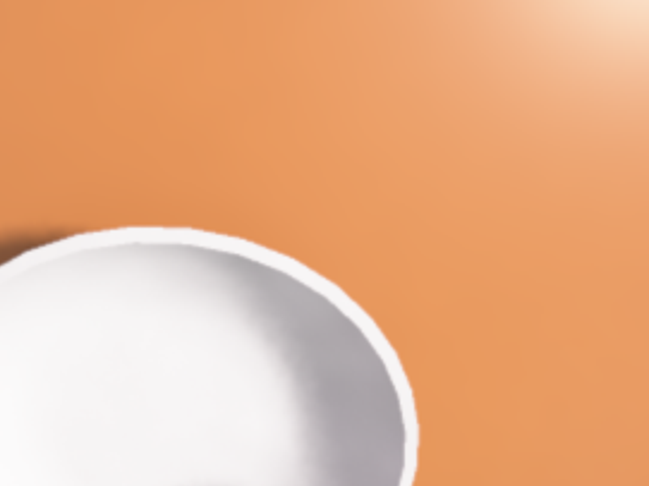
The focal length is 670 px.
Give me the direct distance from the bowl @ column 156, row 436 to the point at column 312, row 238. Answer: Approximately 6.4 cm
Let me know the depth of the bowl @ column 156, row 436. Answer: Approximately 16.1 cm
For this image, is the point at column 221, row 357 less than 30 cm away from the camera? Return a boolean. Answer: True
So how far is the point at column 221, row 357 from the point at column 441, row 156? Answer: Approximately 7.2 cm
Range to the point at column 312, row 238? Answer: Approximately 15.8 cm
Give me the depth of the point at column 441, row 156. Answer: Approximately 15.8 cm
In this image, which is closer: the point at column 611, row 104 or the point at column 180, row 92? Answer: The point at column 180, row 92
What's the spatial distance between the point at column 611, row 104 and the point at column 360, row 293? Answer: Approximately 8.3 cm
